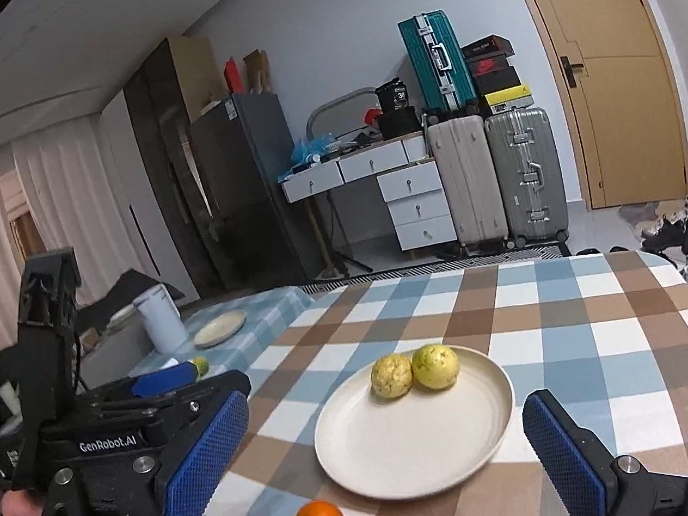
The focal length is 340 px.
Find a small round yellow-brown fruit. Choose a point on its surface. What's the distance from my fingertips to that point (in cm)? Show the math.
Where the fingertips would meet: pixel (388, 393), depth ≈ 12.9 cm
Small round yellow-brown fruit: pixel (392, 372), depth ≈ 35.2 cm
Forward = object depth - fingertip depth = 35.2 - 12.9 = 22.3 cm
Right of the fingertips ≈ 0.7 cm
Down from the fingertips ≈ 4.0 cm
Total distance = √(forward² + right² + down²) = √(22.3² + 0.7² + 4.0²) = 22.7 cm
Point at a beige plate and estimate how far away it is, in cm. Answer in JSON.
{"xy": [419, 443], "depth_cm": 30.0}
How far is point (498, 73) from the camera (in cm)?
159.7
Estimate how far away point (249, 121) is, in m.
2.076
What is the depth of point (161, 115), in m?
2.259
